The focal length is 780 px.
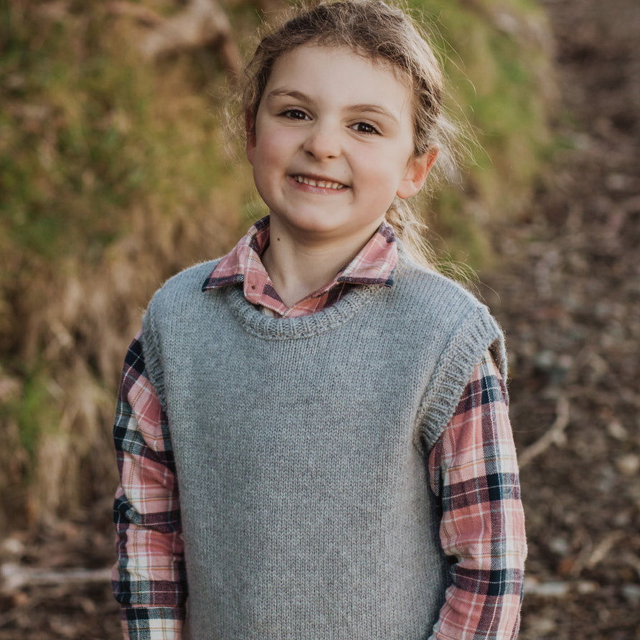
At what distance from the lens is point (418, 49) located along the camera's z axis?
1450mm

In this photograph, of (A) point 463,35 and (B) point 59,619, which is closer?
(B) point 59,619

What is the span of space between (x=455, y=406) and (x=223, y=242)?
107 inches

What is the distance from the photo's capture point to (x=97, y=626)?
2700 millimetres

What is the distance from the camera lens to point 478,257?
520cm

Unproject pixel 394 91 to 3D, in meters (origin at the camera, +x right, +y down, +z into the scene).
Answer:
(0.13, -0.41, 1.40)

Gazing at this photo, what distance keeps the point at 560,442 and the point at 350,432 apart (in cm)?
248

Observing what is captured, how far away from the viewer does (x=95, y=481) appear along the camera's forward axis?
3.28 metres

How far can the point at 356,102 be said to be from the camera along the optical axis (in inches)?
53.2

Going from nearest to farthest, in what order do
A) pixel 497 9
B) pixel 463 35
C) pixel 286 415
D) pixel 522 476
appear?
pixel 286 415
pixel 522 476
pixel 463 35
pixel 497 9

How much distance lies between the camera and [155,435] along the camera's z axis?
1.53m

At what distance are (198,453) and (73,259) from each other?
2100 millimetres

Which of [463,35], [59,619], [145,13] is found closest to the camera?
[59,619]

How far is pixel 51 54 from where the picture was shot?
361 cm

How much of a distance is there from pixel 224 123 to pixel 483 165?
4123 millimetres

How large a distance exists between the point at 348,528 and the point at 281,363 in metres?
0.31

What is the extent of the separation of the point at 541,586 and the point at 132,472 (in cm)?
178

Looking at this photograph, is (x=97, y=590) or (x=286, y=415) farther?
(x=97, y=590)

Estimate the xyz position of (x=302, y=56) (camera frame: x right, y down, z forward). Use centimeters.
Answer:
(-3, -47, 140)

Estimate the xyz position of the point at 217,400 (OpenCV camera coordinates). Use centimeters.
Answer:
(-18, 14, 140)

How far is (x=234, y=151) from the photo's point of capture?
6.72 ft

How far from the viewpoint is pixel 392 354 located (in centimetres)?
133

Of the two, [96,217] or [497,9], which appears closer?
[96,217]
